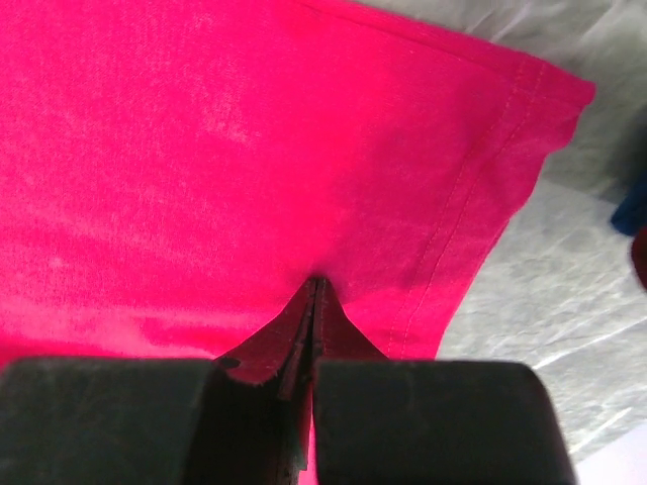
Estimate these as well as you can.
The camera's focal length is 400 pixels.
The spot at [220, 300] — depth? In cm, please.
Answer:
15.3 centimeters
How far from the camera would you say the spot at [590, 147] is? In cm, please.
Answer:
12.8 centimeters
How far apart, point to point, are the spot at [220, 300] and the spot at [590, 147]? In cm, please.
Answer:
14.0 centimeters
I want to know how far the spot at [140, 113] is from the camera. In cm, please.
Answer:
10.8 centimeters
